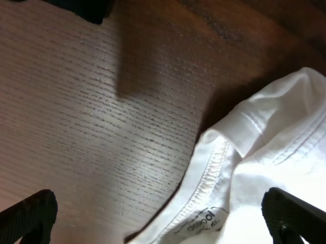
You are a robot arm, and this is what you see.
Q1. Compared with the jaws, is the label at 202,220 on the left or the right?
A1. right

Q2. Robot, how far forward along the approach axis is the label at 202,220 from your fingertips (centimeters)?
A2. 5.5 centimeters

